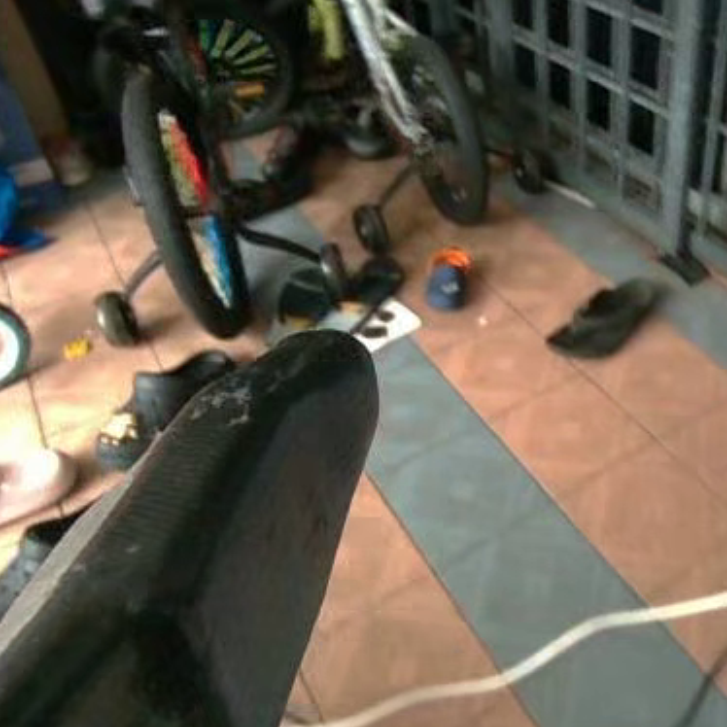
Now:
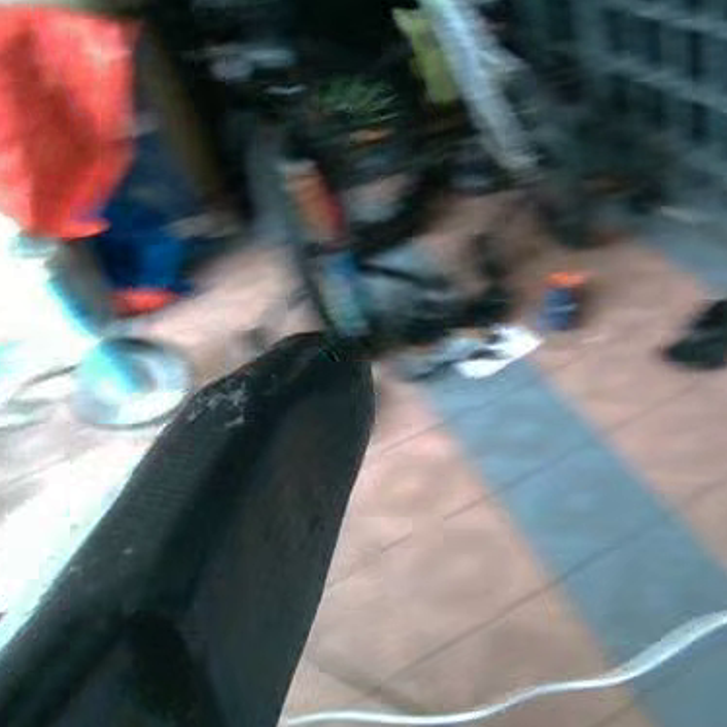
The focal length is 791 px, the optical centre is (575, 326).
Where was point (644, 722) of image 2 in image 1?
[521, 715]
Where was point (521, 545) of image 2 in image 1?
[400, 534]
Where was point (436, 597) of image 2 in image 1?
hidden
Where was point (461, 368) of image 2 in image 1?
hidden
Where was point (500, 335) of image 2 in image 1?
[384, 312]
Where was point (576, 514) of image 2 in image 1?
[458, 502]
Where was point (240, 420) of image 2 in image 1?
on the gripper
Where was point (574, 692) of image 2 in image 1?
[451, 687]
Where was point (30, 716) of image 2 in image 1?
on the gripper
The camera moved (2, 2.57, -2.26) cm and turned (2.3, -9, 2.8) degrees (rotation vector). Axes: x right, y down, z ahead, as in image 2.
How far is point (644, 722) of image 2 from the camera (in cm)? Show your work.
Same point in image 1: (521, 715)
Lens distortion: small
Without the rotation = (521, 715) rotated by (-2.3, 9, -2.8) degrees = (666, 756)
Parallax in y = 756 − 722 = 34 px
Pixels from centre = 756 − 326 = 430 px
Depth = (focal length × move down − pixels from centre × move ahead) / parallax = (791 × 2.57 − 430 × (-2.26)) / 34 = (2032.87 − (-971.8)) / 34 = 3004.67 / 34 = 88.4 cm
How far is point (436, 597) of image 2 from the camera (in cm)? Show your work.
Same point in image 1: hidden, so can't triangulate
Depth by eye ≈ 100.5 cm
